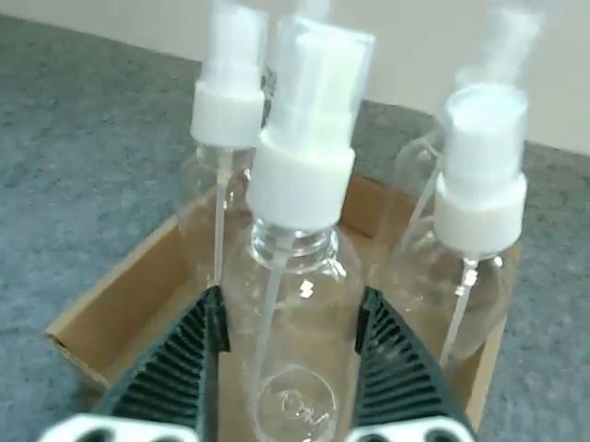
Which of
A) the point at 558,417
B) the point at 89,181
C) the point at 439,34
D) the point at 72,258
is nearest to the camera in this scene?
the point at 558,417

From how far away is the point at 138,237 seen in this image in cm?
24.6

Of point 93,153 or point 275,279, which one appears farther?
point 93,153

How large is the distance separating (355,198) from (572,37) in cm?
19.1

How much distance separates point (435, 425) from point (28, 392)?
0.609ft

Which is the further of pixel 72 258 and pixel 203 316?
pixel 72 258

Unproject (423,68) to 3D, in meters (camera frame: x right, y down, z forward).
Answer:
(0.094, -0.122, 0.333)

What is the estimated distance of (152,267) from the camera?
7.68 inches

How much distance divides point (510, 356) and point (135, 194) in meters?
0.24

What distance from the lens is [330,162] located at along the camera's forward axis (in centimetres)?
8.4

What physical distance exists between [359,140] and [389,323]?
0.24 m

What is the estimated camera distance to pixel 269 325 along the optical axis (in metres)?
0.11

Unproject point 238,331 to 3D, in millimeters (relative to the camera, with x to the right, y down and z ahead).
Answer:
(-19, 31, 117)

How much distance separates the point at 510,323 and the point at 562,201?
123 millimetres

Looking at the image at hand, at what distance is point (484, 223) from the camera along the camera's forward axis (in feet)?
0.36

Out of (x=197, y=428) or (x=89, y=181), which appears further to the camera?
(x=89, y=181)

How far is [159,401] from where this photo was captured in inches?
3.16

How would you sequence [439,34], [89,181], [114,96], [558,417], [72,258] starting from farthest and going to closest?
[114,96], [439,34], [89,181], [72,258], [558,417]

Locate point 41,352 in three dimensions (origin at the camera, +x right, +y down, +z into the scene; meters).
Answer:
(-0.124, 0.061, 0.195)

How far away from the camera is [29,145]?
0.976 feet

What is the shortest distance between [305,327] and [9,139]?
298 mm

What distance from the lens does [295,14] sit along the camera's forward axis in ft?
1.11

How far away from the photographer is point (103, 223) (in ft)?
0.83
